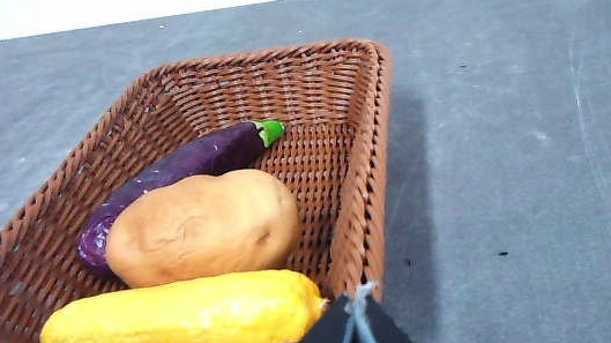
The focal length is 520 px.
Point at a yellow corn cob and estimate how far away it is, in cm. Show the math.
Location: (180, 315)
Edge pixels: (43, 327), (324, 304)
Apparent size = √((324 - 43)² + (327 - 304)²) = 282 px
True size ≈ 12.6 cm
Distance = focal length × true size / apparent size = 520 × 12.6 / 282 = 23.2 cm
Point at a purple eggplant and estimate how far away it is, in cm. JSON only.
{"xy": [180, 168], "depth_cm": 30.7}
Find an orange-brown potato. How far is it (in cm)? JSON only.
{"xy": [203, 226], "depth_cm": 24.0}
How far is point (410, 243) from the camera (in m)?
0.306
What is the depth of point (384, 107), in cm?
30.9
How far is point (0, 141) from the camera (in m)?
0.494
